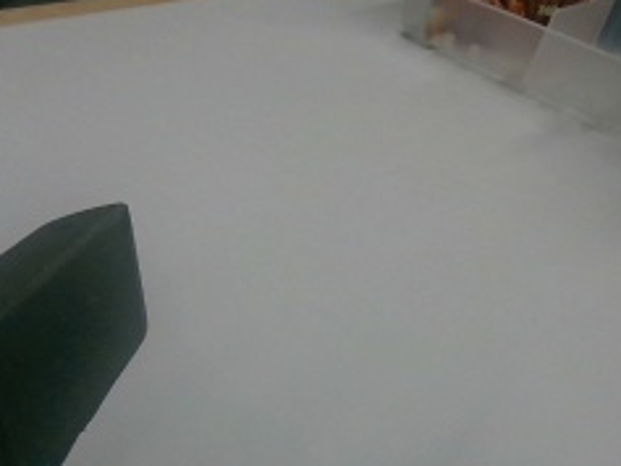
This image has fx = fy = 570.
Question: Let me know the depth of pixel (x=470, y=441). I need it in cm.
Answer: 19.4cm

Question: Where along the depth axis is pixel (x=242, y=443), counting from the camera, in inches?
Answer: 7.3in

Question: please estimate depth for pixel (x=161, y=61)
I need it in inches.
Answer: 15.4in

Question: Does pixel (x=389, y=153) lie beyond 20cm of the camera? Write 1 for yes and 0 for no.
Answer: 1

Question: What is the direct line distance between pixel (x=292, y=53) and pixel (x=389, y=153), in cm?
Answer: 14.0cm

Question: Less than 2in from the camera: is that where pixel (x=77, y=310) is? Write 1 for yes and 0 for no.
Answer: 0

